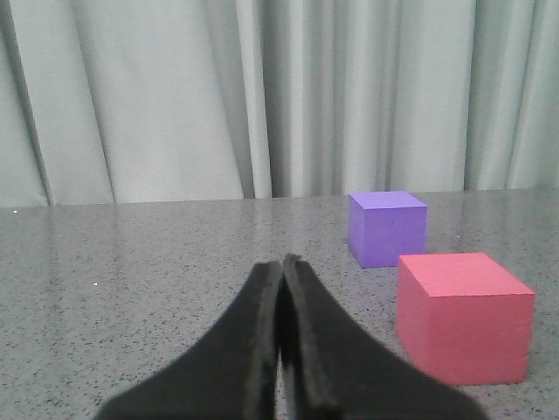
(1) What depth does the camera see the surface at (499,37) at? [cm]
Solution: The camera is 63.5 cm from the surface at (499,37).
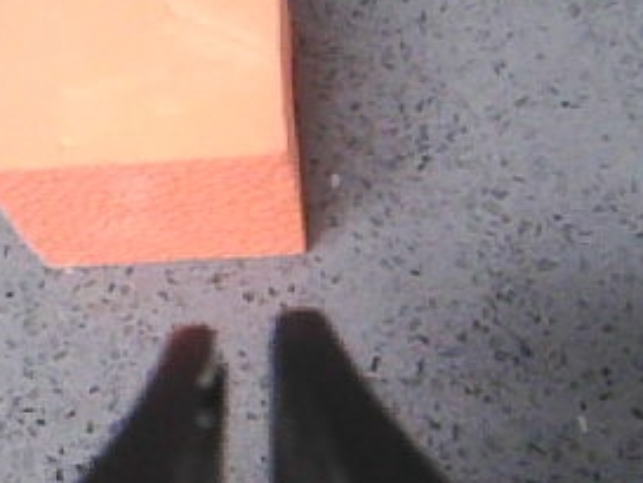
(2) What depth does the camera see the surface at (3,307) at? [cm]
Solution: The camera is 26.3 cm from the surface at (3,307).
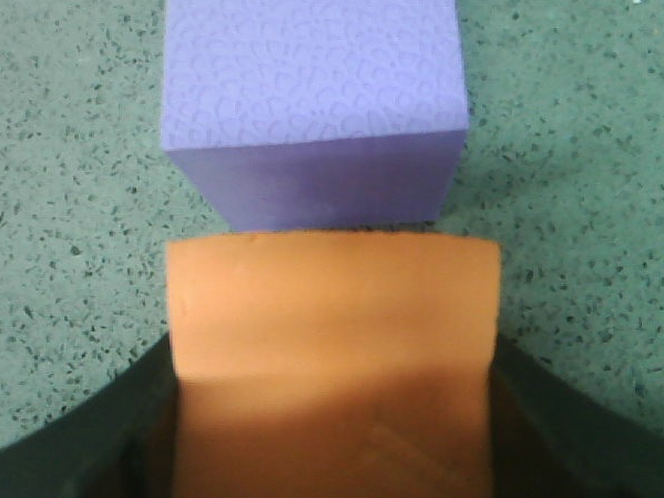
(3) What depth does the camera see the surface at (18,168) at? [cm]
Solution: The camera is 17.5 cm from the surface at (18,168).
